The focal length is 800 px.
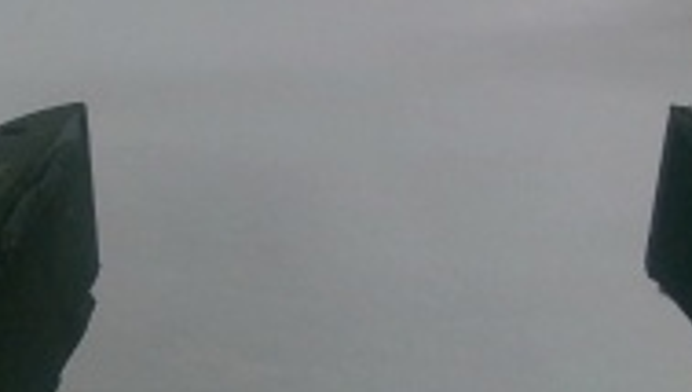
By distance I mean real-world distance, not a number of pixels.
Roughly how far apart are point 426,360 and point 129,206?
0.065 meters

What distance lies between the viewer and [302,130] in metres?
0.176

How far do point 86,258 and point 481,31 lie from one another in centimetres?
14.0

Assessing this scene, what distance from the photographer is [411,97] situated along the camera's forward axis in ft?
0.615

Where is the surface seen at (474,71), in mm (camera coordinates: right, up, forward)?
(31, 31, 196)

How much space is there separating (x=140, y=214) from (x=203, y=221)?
12 millimetres

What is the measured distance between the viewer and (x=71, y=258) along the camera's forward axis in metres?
0.088

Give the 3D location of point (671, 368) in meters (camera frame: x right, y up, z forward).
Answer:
(0.063, -0.033, 0.161)

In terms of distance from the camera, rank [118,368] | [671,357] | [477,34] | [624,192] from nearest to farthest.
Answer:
1. [118,368]
2. [671,357]
3. [624,192]
4. [477,34]

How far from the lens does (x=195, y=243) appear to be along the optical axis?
155 millimetres

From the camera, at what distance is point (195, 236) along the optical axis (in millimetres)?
156

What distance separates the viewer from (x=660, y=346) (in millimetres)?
162

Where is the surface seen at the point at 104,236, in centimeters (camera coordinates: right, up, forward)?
(-4.7, -0.8, 15.2)

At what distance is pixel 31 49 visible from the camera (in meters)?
0.174

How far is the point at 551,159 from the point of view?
185mm

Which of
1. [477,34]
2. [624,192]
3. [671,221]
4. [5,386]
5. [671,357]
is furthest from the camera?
[477,34]

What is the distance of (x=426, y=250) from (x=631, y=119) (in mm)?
69

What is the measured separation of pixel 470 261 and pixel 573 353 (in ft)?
0.085

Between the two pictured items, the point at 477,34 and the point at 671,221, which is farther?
the point at 477,34

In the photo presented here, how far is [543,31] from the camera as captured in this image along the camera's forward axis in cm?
21.0

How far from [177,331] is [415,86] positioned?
83 millimetres

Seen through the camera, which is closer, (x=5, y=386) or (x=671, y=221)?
(x=5, y=386)

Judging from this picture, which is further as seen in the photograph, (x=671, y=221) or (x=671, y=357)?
(x=671, y=357)
